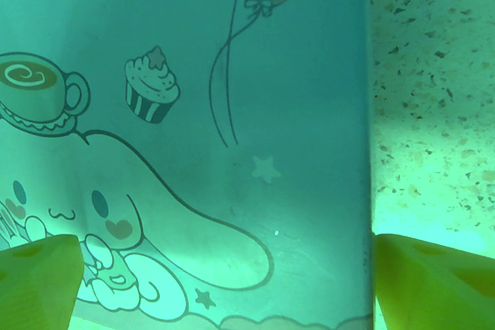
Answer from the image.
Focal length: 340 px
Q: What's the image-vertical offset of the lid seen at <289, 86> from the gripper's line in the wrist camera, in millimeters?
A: Looks like 50 mm up.
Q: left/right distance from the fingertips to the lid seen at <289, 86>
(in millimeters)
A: 12 mm to the right or so.
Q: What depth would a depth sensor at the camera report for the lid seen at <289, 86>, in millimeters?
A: Maybe 66 mm.
